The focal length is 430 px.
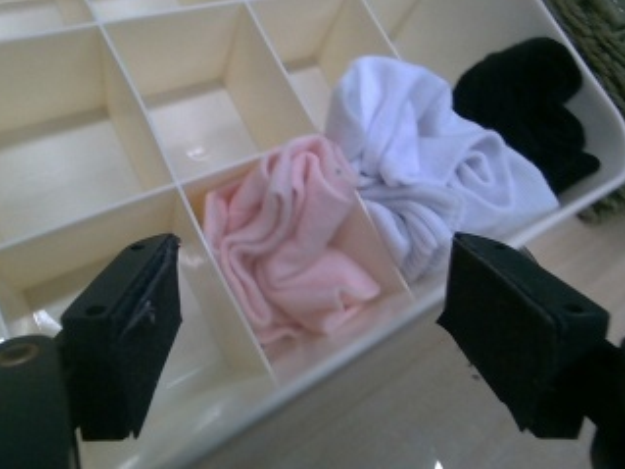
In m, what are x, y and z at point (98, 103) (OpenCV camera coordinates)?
(-0.090, -0.055, 0.171)

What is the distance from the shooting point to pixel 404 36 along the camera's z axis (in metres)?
0.25

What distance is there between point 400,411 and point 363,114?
0.13m

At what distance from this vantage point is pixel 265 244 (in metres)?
0.14

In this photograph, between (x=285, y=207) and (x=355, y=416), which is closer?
(x=285, y=207)

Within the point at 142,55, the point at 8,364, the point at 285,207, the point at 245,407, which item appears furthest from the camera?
the point at 142,55

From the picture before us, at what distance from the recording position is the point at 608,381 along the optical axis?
0.07 metres

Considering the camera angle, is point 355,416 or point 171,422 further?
point 355,416

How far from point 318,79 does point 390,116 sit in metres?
0.08

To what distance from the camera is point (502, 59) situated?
0.18 meters

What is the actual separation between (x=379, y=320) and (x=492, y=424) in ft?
0.44

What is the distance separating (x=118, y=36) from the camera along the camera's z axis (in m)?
0.14

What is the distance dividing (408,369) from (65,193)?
0.17 m

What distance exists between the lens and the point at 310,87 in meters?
0.22

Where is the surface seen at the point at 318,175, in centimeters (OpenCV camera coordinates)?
(0.2, -1.9, 13.8)

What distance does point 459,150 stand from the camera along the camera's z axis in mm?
157

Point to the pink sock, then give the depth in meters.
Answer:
(288, 242), 0.142 meters

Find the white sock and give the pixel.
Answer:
(416, 154)

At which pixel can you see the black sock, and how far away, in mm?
[529, 103], 187 mm

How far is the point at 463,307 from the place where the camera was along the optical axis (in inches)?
3.65
